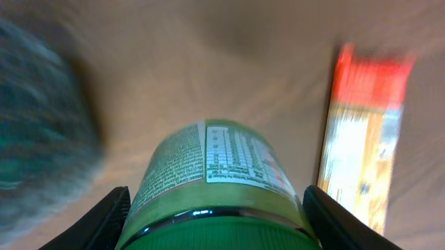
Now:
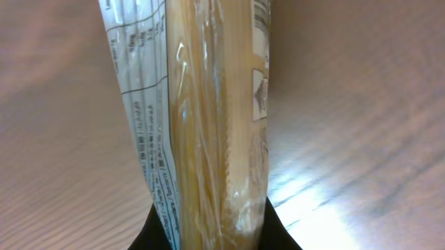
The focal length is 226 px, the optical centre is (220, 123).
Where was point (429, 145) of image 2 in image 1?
[402, 185]
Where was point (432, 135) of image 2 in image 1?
[403, 182]
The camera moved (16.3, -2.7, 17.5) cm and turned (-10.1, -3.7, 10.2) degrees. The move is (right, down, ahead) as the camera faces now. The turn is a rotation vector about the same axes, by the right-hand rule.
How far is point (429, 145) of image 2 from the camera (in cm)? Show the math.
Same point in image 1: (402, 185)
Lens distortion: small
With the camera's turn undone = (402, 185) rotated by (10.1, 3.7, -10.2) degrees = (428, 111)
Shift in y = 111 - 145 = -34 px
Pixels from centre = 111 - 123 = -12 px
Depth = (focal length · move down - pixels from centre · move ahead) / shift = (226 · (-2.7) - (-12) · 17.5) / (-34) = (-610.2 - (-210)) / (-34) = -400.2 / (-34) = 11.8 cm
